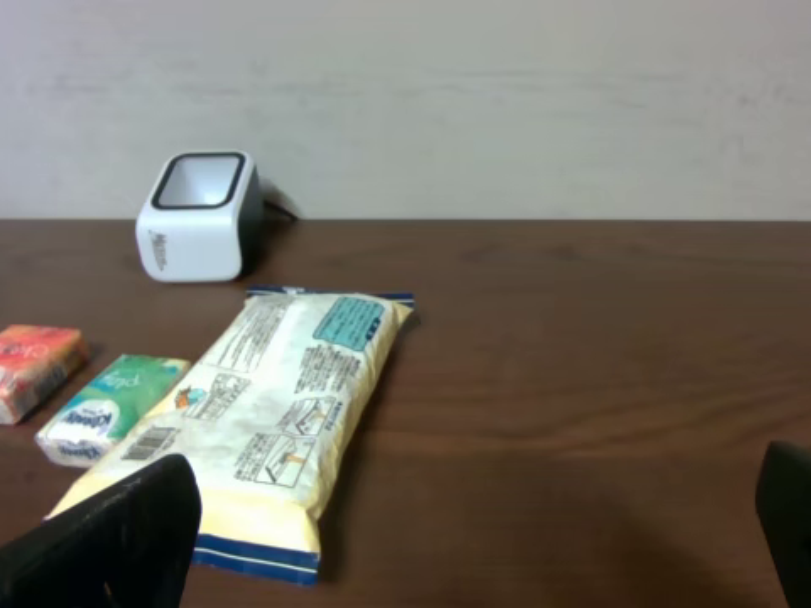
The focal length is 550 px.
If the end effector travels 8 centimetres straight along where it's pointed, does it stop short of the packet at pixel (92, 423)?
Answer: yes
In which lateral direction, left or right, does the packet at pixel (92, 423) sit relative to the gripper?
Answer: left
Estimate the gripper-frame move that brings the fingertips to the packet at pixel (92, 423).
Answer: left by 20.8 centimetres / down by 11.4 centimetres / forward by 17.1 centimetres
